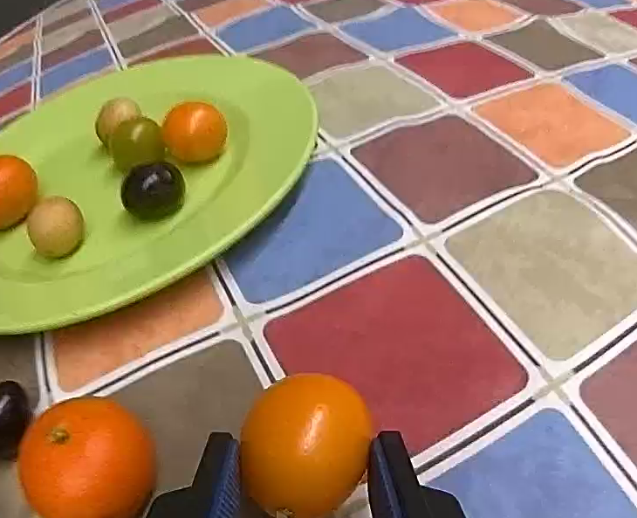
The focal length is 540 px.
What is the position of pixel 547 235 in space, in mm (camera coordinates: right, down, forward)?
(91, -11, 202)

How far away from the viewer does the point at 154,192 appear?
0.217 metres

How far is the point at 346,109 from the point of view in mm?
288

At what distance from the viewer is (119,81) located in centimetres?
32.2

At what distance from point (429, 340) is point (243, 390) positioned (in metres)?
0.063

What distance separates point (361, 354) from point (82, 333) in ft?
0.352

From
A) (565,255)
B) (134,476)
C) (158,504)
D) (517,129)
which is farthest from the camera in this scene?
(517,129)

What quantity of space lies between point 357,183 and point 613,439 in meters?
0.151

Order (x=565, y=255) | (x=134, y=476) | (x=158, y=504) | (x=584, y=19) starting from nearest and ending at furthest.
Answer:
(x=158, y=504) < (x=134, y=476) < (x=565, y=255) < (x=584, y=19)

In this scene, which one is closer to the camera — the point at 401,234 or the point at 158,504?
the point at 158,504

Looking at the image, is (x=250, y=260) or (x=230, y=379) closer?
(x=230, y=379)

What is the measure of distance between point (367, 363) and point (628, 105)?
0.231 m

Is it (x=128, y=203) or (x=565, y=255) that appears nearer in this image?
(x=565, y=255)

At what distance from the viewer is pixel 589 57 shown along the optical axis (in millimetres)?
318

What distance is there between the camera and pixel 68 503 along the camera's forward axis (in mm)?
119

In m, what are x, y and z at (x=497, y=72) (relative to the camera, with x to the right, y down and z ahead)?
(0.110, -0.116, 0.306)

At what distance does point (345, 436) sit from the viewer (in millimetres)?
118

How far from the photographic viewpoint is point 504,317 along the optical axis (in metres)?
0.176

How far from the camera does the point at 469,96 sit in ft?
0.940

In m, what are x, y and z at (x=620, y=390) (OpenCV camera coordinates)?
(0.097, 0.040, 0.149)

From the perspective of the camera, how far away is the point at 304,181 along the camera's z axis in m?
0.243

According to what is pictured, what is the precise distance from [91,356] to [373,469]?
0.121 metres

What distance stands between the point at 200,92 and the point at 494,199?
180 mm
